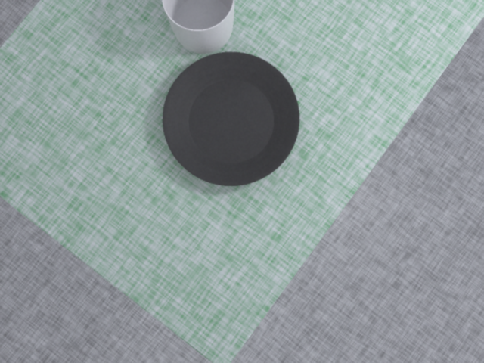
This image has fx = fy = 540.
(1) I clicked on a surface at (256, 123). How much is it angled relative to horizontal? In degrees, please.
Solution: 0
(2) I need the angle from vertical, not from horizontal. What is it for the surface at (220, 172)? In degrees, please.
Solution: 60
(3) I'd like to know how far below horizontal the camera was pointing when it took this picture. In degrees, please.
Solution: 83
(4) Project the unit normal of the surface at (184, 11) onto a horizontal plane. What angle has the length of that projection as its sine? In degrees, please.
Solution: 0
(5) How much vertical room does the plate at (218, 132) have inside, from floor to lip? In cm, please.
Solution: 1.8
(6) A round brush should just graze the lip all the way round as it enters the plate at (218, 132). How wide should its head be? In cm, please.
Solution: 18.6
